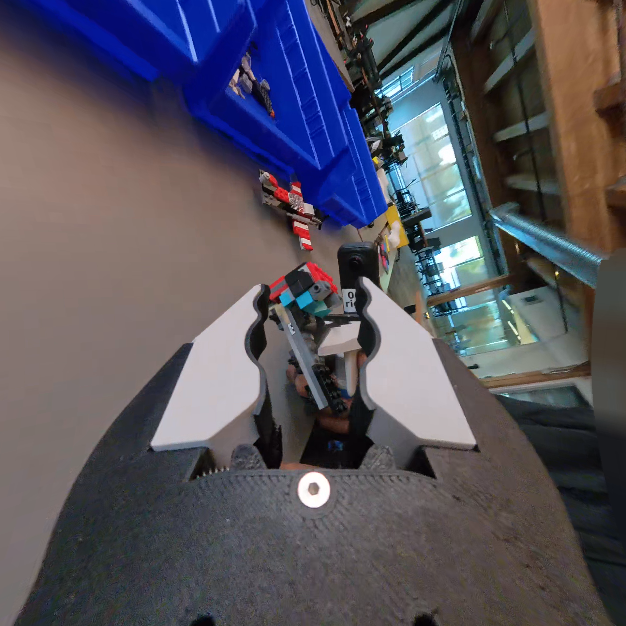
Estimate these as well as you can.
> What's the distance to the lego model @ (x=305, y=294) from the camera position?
16.0 cm
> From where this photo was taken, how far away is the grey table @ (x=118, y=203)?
17.9 cm
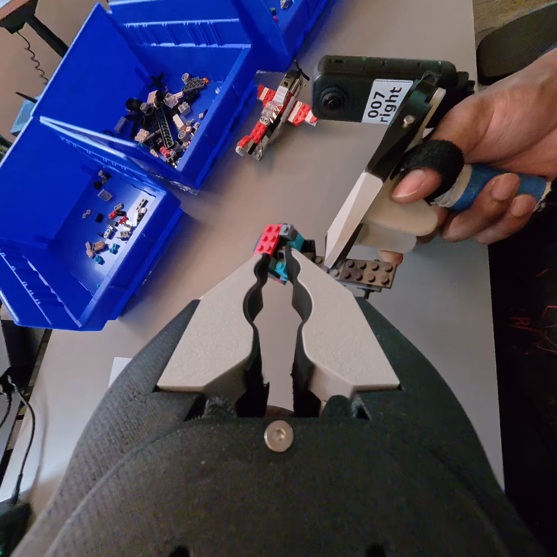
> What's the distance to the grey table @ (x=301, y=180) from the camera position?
29.5 cm
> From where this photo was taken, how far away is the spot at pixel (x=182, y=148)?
37.3 cm
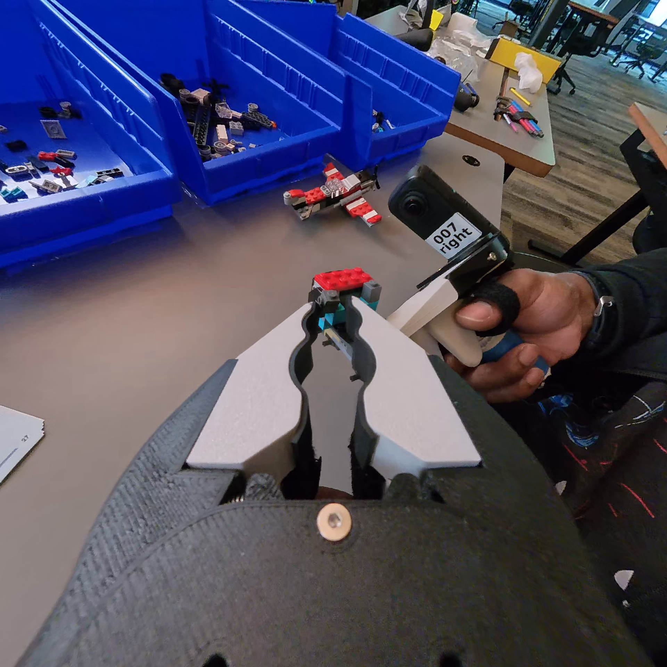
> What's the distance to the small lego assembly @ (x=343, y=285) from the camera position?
15.4 cm
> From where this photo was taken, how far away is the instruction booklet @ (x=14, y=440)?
17.3 cm
